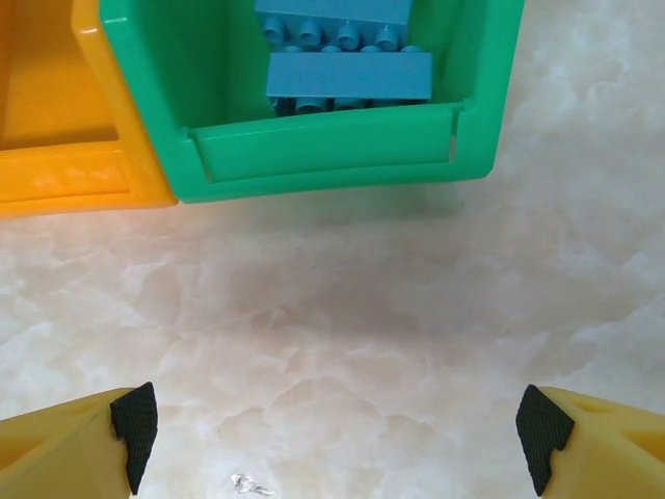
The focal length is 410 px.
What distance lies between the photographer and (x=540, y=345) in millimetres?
162

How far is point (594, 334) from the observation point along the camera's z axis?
0.527 ft

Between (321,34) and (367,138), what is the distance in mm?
56

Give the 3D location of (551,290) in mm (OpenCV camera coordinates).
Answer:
(89, 15, 166)

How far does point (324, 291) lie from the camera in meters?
0.177

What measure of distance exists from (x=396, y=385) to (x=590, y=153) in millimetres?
128

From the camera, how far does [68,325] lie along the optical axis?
0.623 feet

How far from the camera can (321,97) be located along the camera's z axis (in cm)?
15.5

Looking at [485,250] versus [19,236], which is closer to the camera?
[485,250]

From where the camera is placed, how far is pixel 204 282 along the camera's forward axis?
0.607 feet

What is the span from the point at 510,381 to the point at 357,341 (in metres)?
0.063

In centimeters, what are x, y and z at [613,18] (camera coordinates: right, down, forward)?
(12.7, -10.6, 18.3)

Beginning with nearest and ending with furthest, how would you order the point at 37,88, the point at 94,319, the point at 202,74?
the point at 202,74, the point at 94,319, the point at 37,88

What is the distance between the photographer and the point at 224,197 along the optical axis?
0.522ft

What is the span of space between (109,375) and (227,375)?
56 millimetres

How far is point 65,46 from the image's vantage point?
0.705 feet

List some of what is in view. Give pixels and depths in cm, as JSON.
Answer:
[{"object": "green bin", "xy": [323, 156], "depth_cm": 14.8}]

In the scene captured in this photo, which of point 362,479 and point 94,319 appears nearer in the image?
point 362,479
